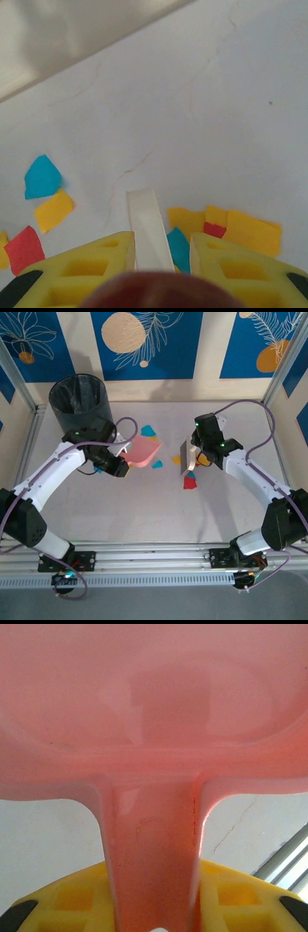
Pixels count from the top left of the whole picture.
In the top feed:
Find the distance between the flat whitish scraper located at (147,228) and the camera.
Depth: 160mm.

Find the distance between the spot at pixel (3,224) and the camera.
Depth: 370mm.

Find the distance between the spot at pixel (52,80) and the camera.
Depth: 446mm.

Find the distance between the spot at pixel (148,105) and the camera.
Depth: 355mm.

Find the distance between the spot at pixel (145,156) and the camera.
Depth: 328mm.

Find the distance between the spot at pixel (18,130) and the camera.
Depth: 429mm.

